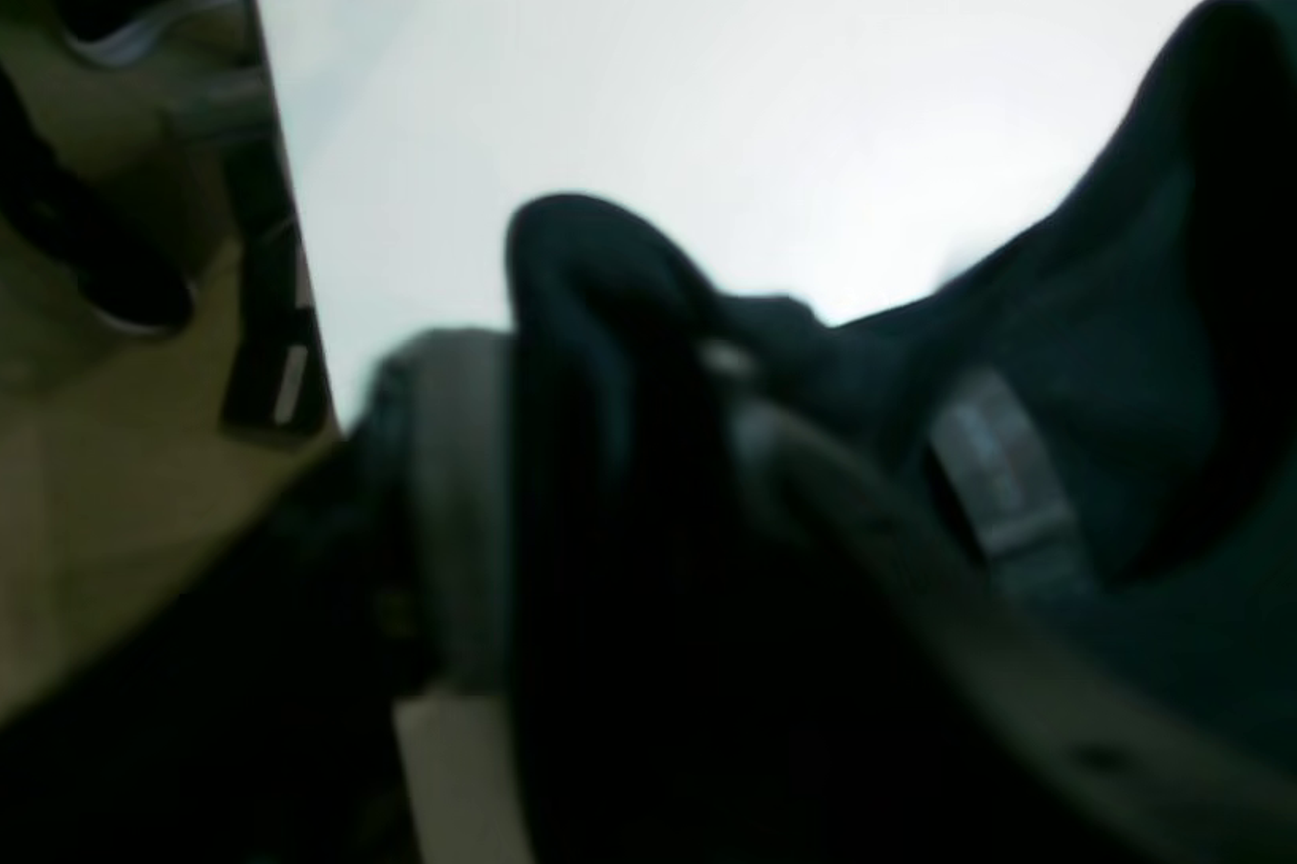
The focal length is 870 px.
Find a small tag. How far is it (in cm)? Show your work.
Pixel: (1007, 496)
Opposite edges: (957, 380), (1059, 594)
Apparent size = √((1059 - 957)² + (594 - 380)²) = 237 px
Physical size ≈ 4.6 cm
Depth = focal length × physical size / apparent size = 870 × 4.6 / 237 = 16.9 cm
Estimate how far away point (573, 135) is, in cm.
22.7
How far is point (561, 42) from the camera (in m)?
0.232
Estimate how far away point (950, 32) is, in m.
0.233
